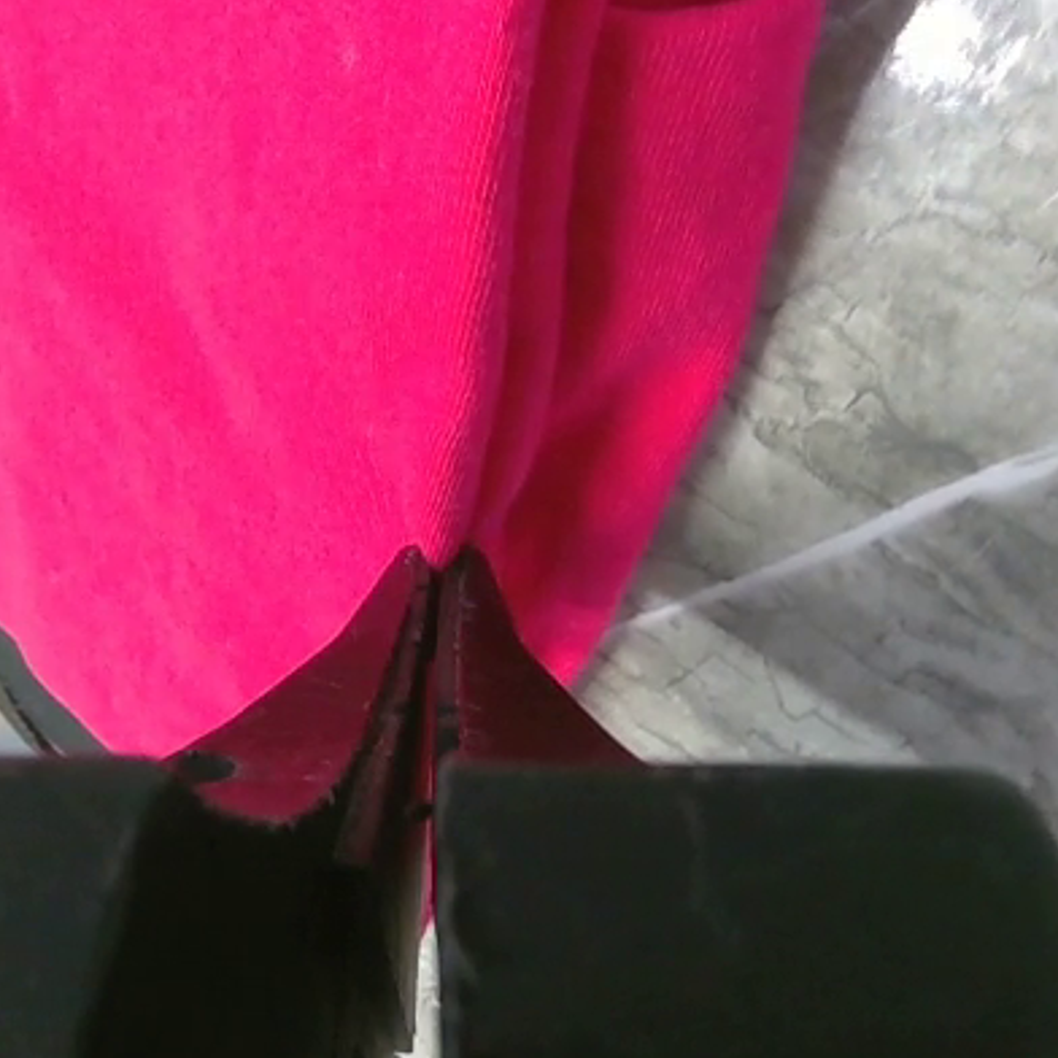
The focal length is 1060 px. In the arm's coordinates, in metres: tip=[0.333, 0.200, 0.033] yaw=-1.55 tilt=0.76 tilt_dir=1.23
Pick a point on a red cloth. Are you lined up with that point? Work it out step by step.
Red cloth: at (276, 184)
Where the gripper would land if lowered straight down: (534, 506)
Error right in the picture ≈ -0.017 m
Error up in the picture ≈ 0.055 m
Picture right, in the arm's axes = (cos(yaw), sin(yaw)) = (cos(-1.55), sin(-1.55)) = (0.021, -1.000)
Picture up, in the arm's axes = (-sin(yaw), cos(yaw)) = (1.000, 0.021)
Move = error right × picture right + error up × picture up = -0.017 × (0.021, -1.000) + 0.055 × (1.000, 0.021) = (0.055, 0.018) m
Target = tip + move = (0.333, 0.200) + (0.055, 0.018) = (0.388, 0.218) m
Distance to move = √(0.055² + 0.018²) = 0.058 m
Lined up (within 0.02 m)? 0.058 ≥ 0.02, so no
